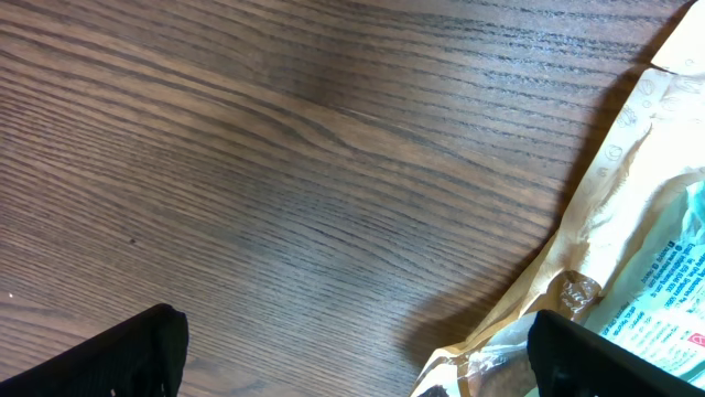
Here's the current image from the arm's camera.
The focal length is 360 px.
the beige packet distance from fingertips: 12.2 cm
